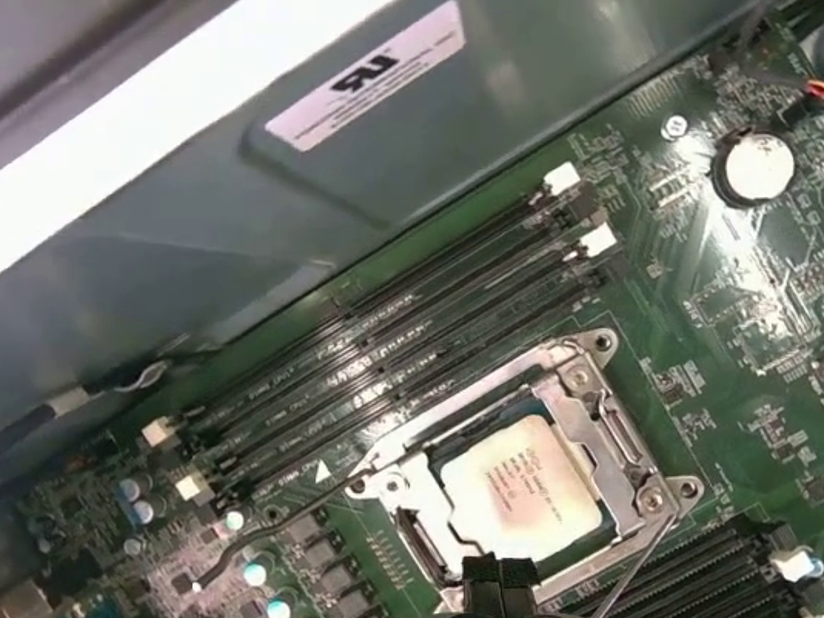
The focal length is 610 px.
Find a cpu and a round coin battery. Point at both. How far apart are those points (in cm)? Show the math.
Cpu: pixel (522, 490), depth ~ 19.7 cm
Round coin battery: pixel (755, 164), depth ~ 18.4 cm
Gap across the image ~ 12.4 cm
Depth gap = 19.7 - 18.4 = 1.3 cm
Distance = sqrt(gap across the image**2 + depth gap**2) = sqrt(12.4**2 + 1.3**2) = 12.5 cm
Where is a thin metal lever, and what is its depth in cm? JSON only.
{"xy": [636, 561], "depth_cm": 20.5}
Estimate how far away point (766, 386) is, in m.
0.197
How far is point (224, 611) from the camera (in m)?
0.219
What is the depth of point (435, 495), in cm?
20.0
